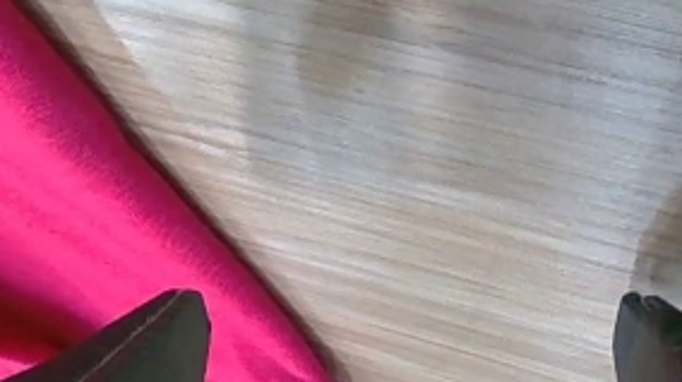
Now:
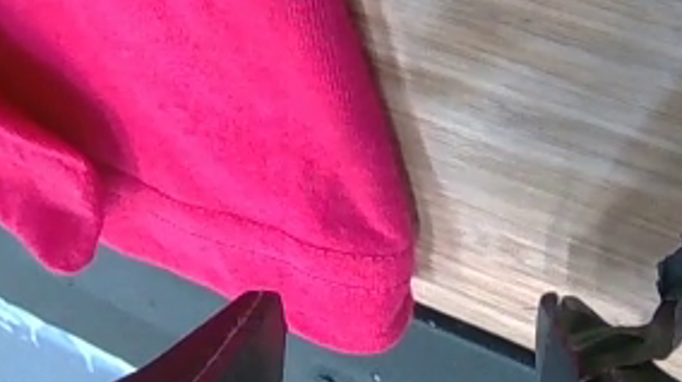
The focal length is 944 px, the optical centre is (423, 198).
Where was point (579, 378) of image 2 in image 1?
on the gripper
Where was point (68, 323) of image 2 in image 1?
out of view
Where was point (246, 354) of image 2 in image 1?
on the gripper
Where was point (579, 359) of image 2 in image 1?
on the gripper
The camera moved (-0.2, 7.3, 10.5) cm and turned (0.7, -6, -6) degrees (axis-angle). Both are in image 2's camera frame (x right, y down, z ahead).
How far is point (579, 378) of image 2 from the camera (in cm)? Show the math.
Same point in image 1: it moves with the camera, so can't triangulate
Depth by eye: about 11.2 cm
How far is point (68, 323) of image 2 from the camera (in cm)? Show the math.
Same point in image 1: out of view, so can't triangulate
Depth by eye: about 30.4 cm
